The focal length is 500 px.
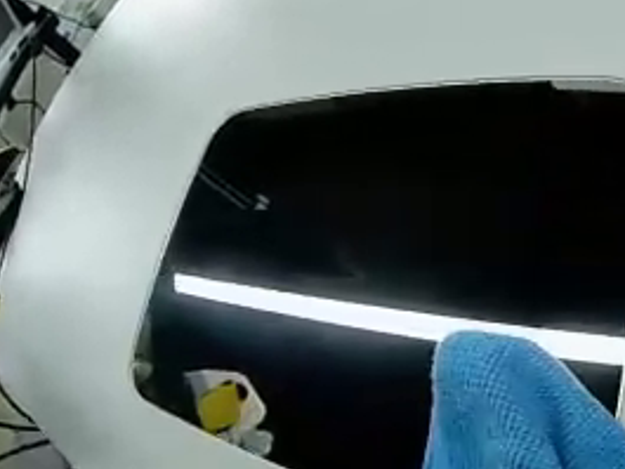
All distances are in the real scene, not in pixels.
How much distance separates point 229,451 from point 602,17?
240mm

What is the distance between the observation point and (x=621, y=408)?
0.11 metres

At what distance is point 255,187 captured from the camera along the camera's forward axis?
0.794ft

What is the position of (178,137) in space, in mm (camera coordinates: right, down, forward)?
(-94, -63, 324)

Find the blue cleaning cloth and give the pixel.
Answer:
(534, 432)

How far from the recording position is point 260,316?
205 mm

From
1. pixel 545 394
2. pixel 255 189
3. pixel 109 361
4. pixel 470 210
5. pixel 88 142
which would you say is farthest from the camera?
pixel 88 142

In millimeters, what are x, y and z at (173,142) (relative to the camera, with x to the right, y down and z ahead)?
(-98, -61, 326)

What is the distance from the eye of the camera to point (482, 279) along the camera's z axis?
0.500ft

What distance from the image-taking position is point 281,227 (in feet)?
0.72

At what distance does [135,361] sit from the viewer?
252 millimetres

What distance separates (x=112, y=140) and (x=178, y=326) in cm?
23.6

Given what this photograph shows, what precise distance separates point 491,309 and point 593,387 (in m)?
0.04

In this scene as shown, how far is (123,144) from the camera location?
1.253 feet

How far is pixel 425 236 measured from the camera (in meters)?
0.17

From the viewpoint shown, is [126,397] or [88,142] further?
[88,142]

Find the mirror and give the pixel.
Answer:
(399,267)

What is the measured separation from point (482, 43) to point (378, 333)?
5.33 inches
